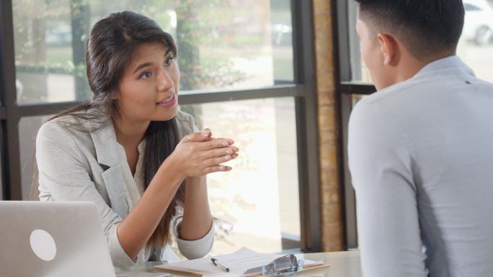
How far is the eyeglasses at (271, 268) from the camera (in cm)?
281.9
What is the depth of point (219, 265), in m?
2.870
